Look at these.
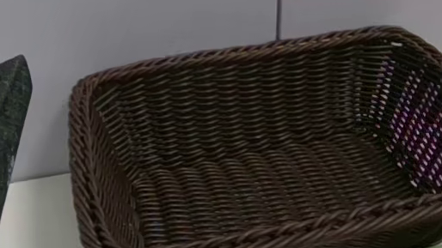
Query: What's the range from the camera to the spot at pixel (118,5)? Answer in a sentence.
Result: From where the picture was taken, the spot at pixel (118,5) is about 422 mm away.
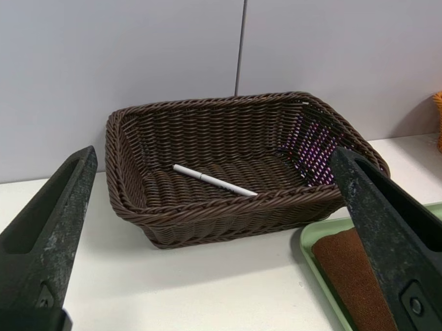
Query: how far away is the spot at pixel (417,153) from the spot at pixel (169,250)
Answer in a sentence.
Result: The distance from the spot at pixel (169,250) to the spot at pixel (417,153) is 453 mm.
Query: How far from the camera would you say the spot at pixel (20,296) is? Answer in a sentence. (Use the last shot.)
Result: The camera depth at the spot at pixel (20,296) is 59 mm.
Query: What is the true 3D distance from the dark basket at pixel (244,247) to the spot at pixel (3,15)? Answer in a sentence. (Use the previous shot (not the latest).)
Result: The dark basket at pixel (244,247) and the spot at pixel (3,15) sit about 247 mm from each other.
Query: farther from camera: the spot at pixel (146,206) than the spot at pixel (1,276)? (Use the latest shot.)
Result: Yes.
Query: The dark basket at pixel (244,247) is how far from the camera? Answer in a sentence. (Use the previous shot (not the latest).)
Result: The dark basket at pixel (244,247) sits 327 mm from the camera.
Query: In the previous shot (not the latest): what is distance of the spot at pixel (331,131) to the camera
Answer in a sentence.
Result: Measured from the camera, the spot at pixel (331,131) is 528 mm away.
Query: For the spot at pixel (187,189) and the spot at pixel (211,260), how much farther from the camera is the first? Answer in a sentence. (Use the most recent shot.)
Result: The depth of the spot at pixel (187,189) minus the depth of the spot at pixel (211,260) comes out to 71 mm.
